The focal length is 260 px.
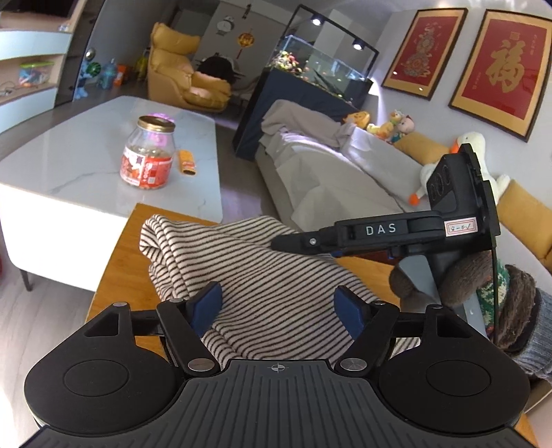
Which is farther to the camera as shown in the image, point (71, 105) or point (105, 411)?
point (71, 105)

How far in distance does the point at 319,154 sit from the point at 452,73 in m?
1.27

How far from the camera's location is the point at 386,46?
202.9 centimetres

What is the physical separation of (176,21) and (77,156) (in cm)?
603.1

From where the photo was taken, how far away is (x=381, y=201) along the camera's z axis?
3.854 feet

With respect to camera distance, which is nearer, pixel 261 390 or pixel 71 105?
pixel 261 390

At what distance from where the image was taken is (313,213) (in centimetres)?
106.7

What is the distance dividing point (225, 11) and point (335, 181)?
5.37 metres

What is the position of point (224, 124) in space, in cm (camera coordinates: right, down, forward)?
(-66.8, -133.2, 306.9)

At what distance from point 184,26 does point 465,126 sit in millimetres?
5841

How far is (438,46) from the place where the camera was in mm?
1404

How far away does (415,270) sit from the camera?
0.514 feet

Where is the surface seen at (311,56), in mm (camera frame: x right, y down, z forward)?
(308, -1554, 1945)

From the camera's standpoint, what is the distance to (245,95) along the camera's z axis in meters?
3.76

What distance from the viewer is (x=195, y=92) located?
1.75 metres

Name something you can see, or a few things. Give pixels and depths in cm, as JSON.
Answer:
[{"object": "covered sofa", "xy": [344, 172], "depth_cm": 132.0}, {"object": "small wooden table", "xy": [117, 262], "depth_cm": 18.9}, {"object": "white marble coffee table", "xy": [69, 165], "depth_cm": 43.2}]

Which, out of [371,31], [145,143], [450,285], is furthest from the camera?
[371,31]

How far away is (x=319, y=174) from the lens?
1.16 m
